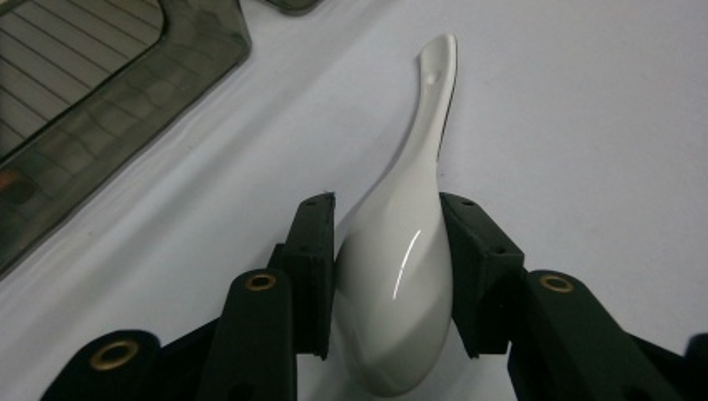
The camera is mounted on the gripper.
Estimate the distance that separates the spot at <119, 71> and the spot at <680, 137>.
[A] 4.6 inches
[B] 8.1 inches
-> [B] 8.1 inches
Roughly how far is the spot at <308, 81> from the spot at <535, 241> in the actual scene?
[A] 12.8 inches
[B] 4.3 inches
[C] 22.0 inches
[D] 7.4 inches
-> [B] 4.3 inches
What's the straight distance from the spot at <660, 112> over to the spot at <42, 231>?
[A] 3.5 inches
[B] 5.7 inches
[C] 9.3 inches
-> [C] 9.3 inches
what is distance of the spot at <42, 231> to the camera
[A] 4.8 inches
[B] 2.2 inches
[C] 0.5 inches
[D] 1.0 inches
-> [A] 4.8 inches
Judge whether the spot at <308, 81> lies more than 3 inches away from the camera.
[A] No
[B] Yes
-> [B] Yes
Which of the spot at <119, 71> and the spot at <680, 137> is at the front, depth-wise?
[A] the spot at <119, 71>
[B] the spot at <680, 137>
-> [A] the spot at <119, 71>
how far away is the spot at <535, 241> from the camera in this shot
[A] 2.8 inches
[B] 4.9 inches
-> [B] 4.9 inches
